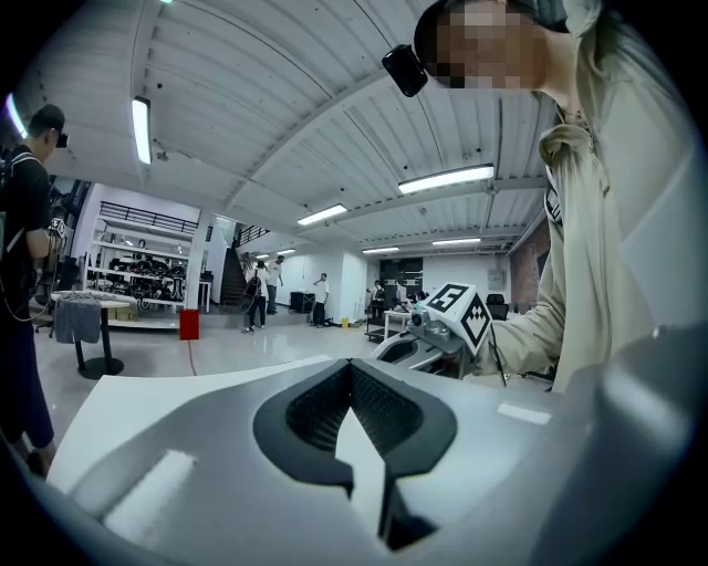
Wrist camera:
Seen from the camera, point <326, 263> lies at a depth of 4.927 m.
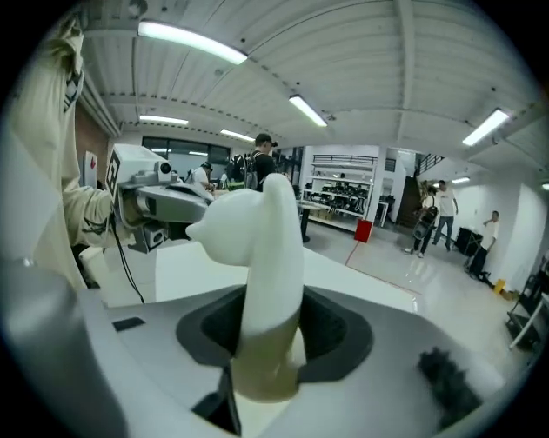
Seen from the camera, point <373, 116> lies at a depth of 1.928 m.
